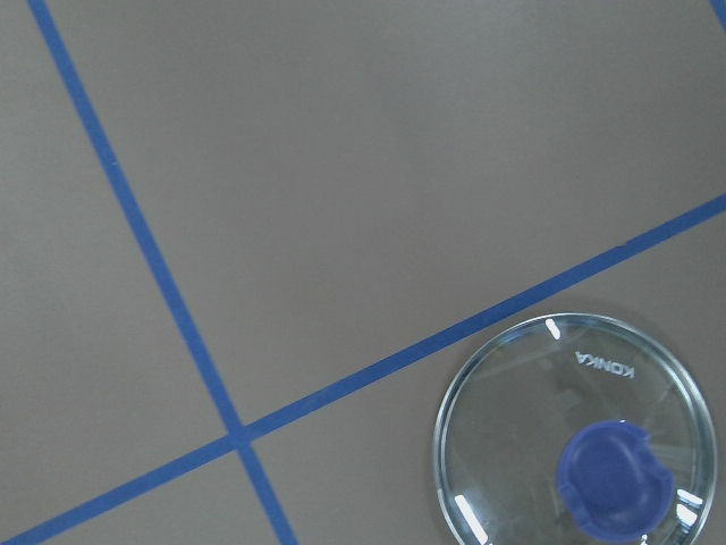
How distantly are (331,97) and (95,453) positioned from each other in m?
0.259

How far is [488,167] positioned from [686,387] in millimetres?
183

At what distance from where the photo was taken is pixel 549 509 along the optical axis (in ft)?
1.046

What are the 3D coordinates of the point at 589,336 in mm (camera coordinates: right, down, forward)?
(140, 38, 325)

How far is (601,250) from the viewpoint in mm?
329

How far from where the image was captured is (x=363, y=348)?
12.63 inches

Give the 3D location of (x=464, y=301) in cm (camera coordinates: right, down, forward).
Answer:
(6.3, 1.6, 32.4)

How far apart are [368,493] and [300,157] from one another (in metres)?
0.209

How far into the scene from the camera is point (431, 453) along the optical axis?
319 mm

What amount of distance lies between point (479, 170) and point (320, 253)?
0.367ft

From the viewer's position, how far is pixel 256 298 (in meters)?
0.321

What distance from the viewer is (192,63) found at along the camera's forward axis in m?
0.327

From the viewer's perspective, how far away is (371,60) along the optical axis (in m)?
0.331

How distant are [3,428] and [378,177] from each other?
0.270 metres

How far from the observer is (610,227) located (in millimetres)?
330

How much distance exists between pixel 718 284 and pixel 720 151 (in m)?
0.085

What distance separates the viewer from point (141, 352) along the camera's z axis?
0.317 metres

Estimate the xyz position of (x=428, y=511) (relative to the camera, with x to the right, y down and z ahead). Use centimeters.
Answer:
(3.9, 14.2, 31.7)
